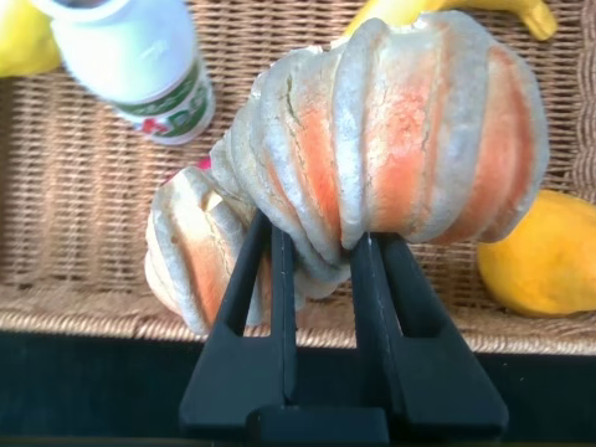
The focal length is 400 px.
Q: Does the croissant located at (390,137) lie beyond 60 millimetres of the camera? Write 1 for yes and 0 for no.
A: 1
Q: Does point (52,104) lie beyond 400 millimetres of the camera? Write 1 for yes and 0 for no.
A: 0
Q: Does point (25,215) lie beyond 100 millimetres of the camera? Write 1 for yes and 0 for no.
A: 1
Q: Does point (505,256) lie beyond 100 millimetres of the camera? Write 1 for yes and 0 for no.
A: 1
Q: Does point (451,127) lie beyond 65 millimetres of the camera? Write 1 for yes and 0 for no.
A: 1
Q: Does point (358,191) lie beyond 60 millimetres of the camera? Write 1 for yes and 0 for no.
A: 1
